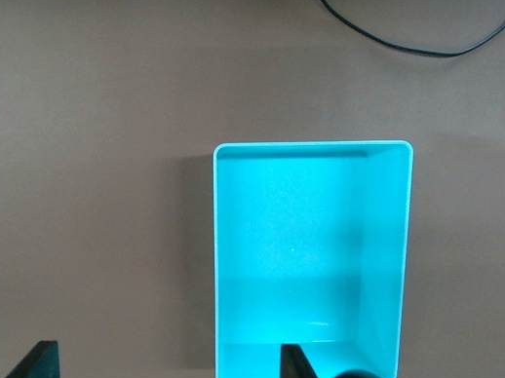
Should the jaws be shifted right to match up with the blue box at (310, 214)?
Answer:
yes
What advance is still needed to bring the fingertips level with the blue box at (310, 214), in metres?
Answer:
0.401 metres
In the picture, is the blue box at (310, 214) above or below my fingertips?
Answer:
above
